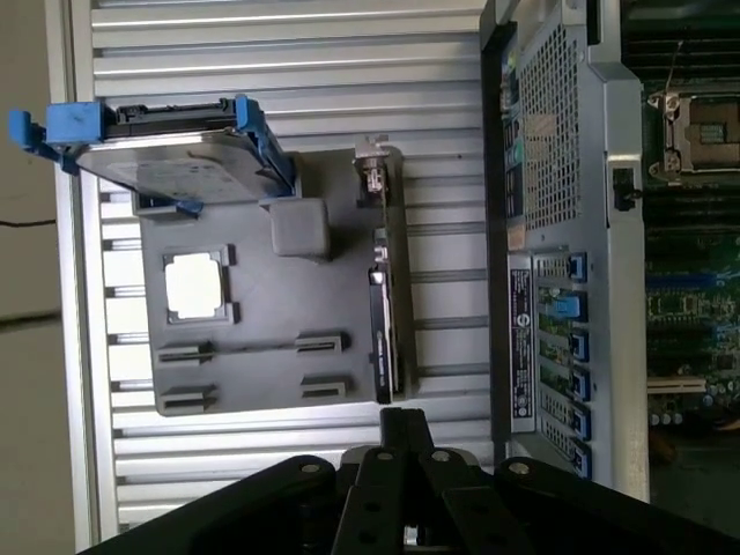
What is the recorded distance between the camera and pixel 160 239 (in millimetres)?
369

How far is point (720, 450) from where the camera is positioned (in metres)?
0.325

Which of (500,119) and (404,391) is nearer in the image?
(404,391)

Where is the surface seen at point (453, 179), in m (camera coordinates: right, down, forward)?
(0.069, -0.085, 0.379)

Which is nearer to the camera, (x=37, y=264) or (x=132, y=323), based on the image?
(x=132, y=323)

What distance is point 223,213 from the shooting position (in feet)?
1.212

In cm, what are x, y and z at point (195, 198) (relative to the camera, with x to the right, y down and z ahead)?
(-13.0, -6.3, 34.0)

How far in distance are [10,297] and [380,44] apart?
3.907 feet

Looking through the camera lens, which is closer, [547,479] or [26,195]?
[547,479]

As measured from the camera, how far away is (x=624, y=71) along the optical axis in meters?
0.212

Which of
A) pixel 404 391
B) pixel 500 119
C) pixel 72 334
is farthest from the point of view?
pixel 72 334

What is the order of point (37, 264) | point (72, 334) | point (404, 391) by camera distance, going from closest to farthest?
point (404, 391)
point (72, 334)
point (37, 264)

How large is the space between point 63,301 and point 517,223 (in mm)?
371

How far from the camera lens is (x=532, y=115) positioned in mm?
299

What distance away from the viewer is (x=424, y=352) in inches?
15.01

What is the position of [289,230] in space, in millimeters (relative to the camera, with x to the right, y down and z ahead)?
(-41, -26, 234)

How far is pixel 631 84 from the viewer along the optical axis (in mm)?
206

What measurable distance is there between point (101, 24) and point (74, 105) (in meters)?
0.219

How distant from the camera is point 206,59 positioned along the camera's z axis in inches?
14.82

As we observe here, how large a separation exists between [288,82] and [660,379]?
381mm

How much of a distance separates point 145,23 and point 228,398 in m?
0.318

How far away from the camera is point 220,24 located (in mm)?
376

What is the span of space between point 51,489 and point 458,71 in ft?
4.554
